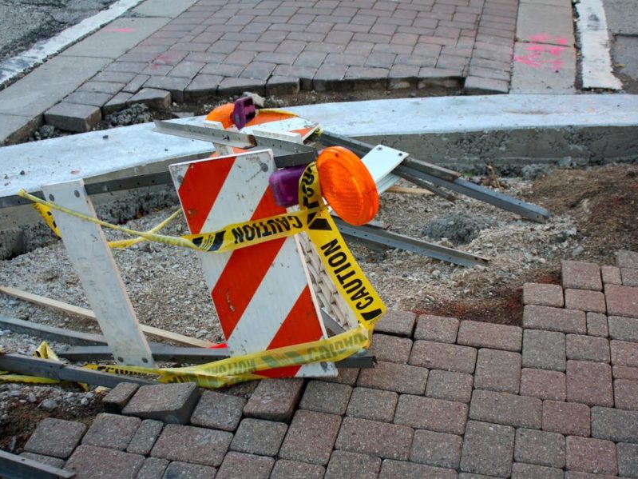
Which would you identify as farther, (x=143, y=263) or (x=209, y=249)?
(x=143, y=263)

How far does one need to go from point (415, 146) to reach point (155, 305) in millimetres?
2230

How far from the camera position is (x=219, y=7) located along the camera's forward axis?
27.1ft

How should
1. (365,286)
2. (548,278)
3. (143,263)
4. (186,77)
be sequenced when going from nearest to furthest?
(365,286) < (548,278) < (143,263) < (186,77)

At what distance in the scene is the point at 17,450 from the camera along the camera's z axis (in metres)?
2.97

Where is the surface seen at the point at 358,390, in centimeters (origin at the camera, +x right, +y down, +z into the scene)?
(17, 64, 310)

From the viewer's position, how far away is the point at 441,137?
531 cm

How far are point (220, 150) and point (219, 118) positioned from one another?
0.15 meters

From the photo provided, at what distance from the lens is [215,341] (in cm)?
388

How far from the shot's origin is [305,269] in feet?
9.86

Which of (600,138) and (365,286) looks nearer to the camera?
(365,286)

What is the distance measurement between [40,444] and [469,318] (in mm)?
2038

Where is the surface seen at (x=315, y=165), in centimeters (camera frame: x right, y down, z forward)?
(-1, -28, 277)

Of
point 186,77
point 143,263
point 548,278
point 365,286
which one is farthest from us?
point 186,77

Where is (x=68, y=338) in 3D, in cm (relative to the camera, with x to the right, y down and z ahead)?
(-130, 51, 382)

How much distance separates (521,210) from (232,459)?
224 cm

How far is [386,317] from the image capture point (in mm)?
3532

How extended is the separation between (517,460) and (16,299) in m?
3.01

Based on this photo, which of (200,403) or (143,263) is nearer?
(200,403)

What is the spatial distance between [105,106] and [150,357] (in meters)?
3.35

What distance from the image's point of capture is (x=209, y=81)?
6.42 meters

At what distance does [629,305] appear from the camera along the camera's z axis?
354 cm

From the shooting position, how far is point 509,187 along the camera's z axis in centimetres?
519
